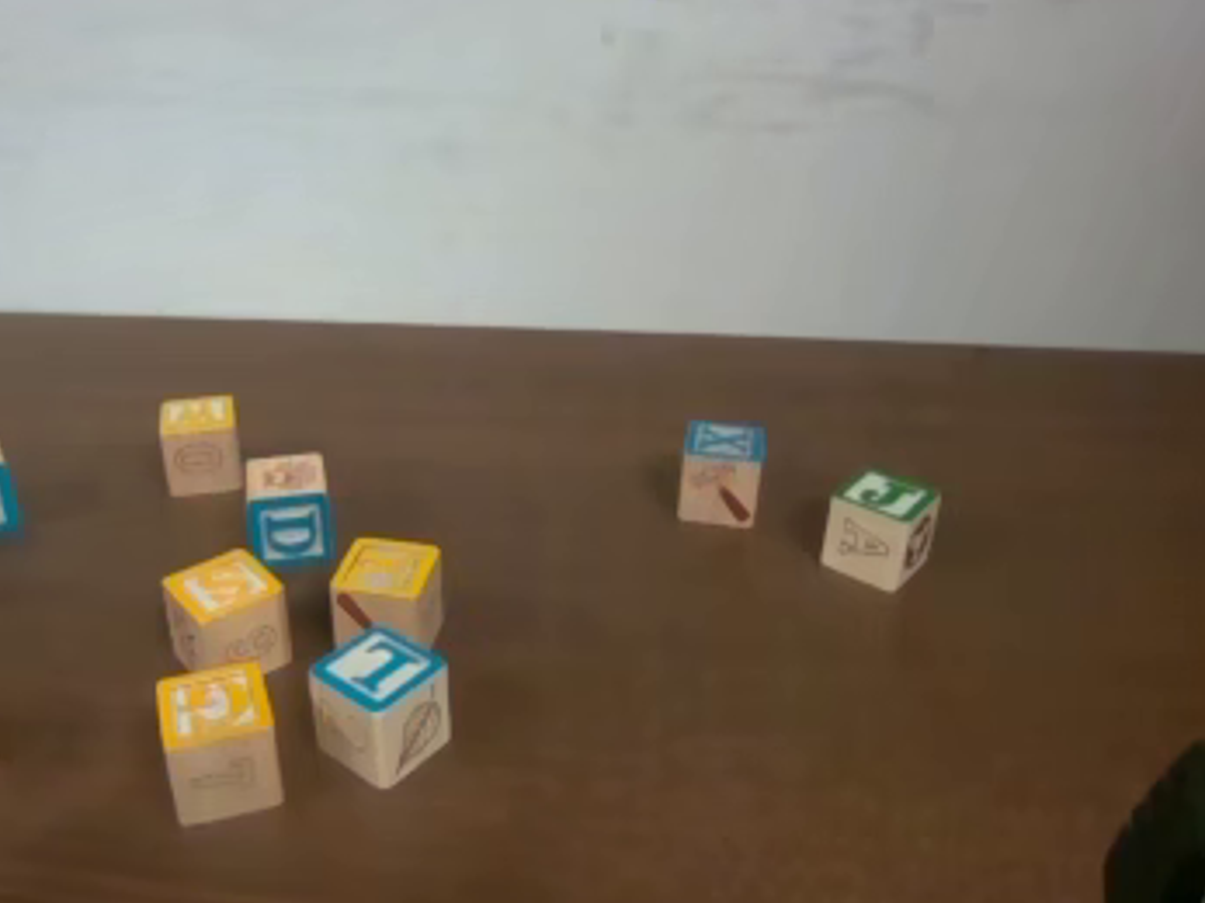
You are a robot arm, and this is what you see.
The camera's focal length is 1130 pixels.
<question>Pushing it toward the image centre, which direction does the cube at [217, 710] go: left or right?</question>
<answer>Right</answer>
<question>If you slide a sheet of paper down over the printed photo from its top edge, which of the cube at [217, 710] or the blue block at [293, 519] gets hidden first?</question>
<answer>The blue block</answer>
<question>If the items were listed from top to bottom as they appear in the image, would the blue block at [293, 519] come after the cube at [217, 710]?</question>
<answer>No</answer>
